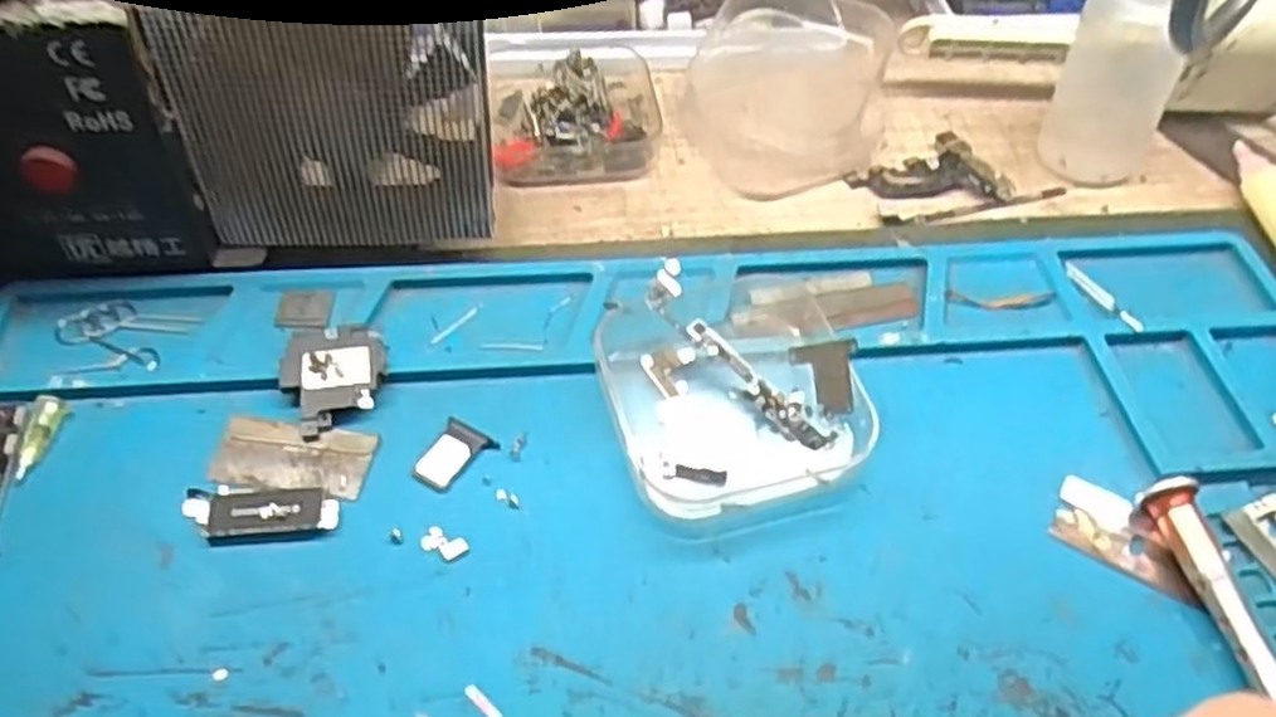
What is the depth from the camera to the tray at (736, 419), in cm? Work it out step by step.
Edge pixels: (607, 403), (873, 403)
Real size parallel to the image plane ~ 7.0 cm
Apparent size = 873 - 607 = 266 px
Focal length ~ 940 px
Distance = focal length * real size / apparent size = 940 * 7.0 / 266 = 24.7 cm
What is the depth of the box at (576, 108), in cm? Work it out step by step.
Edge pixels: (489, 116), (662, 116)
Real size parallel to the image plane ~ 6.1 cm
Apparent size = 662 - 489 = 173 px
Distance = focal length * real size / apparent size = 940 * 6.1 / 173 = 33.1 cm
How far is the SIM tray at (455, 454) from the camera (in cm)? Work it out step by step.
Edge pixels: (476, 428), (432, 489)
Real size parallel to the image plane ~ 1.9 cm
Apparent size = sqrt((476 - 432)**2 + (489 - 428)**2) = 75 px
Distance = focal length * real size / apparent size = 940 * 1.9 / 75 = 23.8 cm
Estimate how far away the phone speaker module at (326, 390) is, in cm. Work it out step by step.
Edge pixels: (312, 330), (312, 440)
Real size parallel to the image plane ~ 2.9 cm
Apparent size = 440 - 330 = 110 px
Distance = focal length * real size / apparent size = 940 * 2.9 / 110 = 24.8 cm
